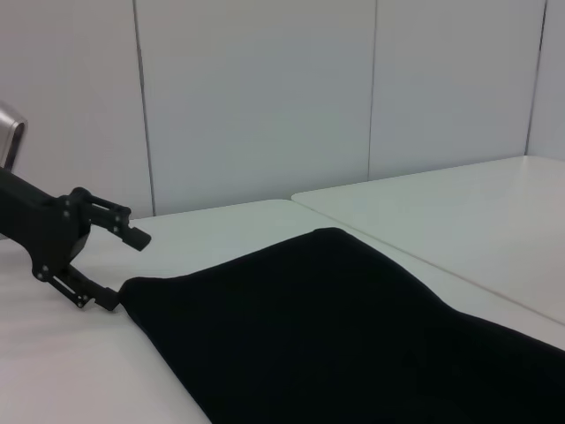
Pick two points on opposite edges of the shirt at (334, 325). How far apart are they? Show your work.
Real size ≈ 30.4 cm
Edges: (138, 325), (500, 325)
Size in pixels = 500 - 138 = 362 px
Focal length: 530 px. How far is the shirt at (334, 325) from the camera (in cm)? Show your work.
Distance from the camera = focal length * real size / size in pixels = 530 * 30.4 / 362 = 44.5 cm
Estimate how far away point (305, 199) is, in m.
0.855
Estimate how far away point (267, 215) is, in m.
0.779
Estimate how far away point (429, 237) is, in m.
0.676
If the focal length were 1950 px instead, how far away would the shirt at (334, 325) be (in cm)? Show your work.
Distance from the camera = focal length * real size / size in pixels = 1950 * 30.4 / 362 = 163.8 cm
